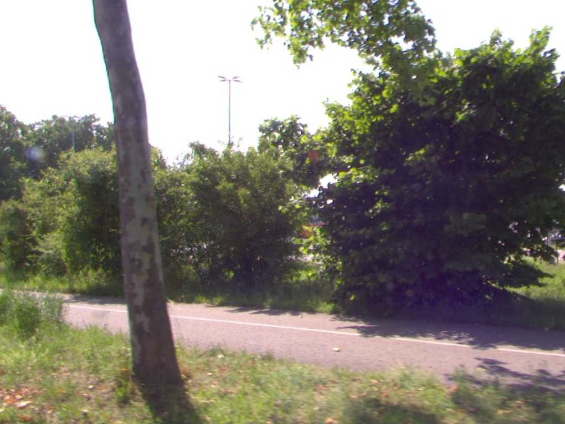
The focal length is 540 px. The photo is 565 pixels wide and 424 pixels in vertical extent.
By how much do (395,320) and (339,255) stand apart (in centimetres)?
172

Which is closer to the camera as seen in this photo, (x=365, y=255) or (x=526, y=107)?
(x=526, y=107)

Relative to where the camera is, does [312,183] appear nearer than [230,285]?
Yes

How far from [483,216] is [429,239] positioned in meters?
1.17

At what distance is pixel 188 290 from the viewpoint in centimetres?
1506

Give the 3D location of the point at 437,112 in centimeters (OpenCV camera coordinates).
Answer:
(262, -162, 894)

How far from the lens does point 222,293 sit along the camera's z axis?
1361 centimetres

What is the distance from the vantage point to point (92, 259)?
19912 millimetres

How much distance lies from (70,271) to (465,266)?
46.0 ft

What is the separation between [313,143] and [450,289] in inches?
157

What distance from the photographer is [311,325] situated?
9.25m

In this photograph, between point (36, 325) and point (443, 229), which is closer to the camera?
point (36, 325)

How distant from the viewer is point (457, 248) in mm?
10172

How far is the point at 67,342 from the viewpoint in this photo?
778 cm

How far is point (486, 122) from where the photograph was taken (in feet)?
28.3

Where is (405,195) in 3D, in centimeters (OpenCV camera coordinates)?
(216, -29, 942)

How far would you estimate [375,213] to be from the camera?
9701 mm

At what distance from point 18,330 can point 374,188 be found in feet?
21.3

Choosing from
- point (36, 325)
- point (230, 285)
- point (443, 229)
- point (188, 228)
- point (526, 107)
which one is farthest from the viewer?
point (188, 228)

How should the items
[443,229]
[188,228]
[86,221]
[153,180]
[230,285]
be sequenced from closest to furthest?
1. [153,180]
2. [443,229]
3. [230,285]
4. [188,228]
5. [86,221]

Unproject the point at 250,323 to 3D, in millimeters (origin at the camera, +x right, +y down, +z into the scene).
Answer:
(-539, 1870, 9623)

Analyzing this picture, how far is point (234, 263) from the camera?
14.6 metres

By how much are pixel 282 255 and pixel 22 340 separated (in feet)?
22.0
